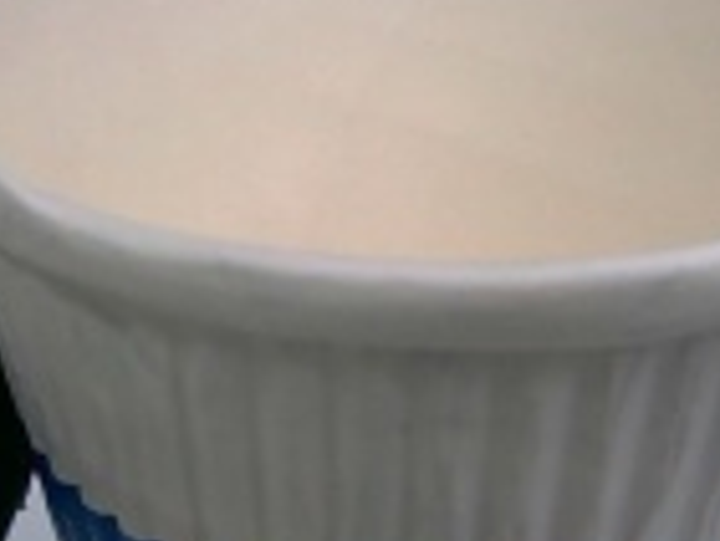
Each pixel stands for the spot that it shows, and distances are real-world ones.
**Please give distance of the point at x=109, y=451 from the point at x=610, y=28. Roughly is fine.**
3 inches

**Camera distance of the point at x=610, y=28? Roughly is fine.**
4 inches

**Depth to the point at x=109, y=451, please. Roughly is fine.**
3 inches

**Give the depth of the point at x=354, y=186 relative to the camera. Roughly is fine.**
5 inches

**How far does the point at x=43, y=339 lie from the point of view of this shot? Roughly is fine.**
3 inches

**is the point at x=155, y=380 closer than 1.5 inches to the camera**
No

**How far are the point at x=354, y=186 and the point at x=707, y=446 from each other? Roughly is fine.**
3 inches

